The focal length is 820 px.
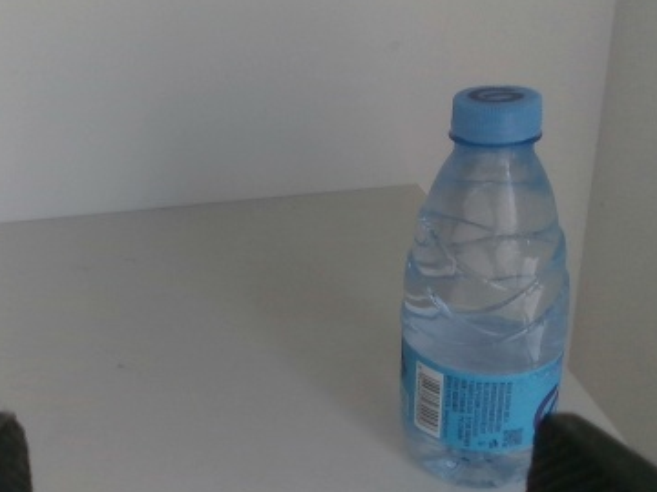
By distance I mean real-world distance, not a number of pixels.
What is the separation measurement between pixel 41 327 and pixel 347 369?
0.183 metres

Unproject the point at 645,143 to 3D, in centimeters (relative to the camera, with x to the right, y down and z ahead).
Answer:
(22.6, -7.4, 62.7)

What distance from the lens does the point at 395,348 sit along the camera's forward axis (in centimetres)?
45.7

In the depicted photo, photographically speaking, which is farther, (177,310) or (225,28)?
(225,28)

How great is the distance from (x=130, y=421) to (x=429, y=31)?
0.372 metres

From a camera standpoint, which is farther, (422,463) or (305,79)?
(305,79)

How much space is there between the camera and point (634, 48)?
626mm

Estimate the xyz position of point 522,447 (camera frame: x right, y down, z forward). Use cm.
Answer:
(7.9, 8.2, 34.9)

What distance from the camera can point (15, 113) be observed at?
1.912 ft

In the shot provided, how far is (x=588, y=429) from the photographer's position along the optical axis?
0.113 metres

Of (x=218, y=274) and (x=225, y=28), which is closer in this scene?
(x=218, y=274)

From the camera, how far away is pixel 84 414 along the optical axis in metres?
0.398

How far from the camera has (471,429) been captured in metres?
0.342

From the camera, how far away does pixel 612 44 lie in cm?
65.4

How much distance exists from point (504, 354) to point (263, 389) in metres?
0.139

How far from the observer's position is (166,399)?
411 millimetres

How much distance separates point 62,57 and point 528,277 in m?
0.390

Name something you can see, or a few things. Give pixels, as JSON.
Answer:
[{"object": "water bottle", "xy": [484, 285]}]
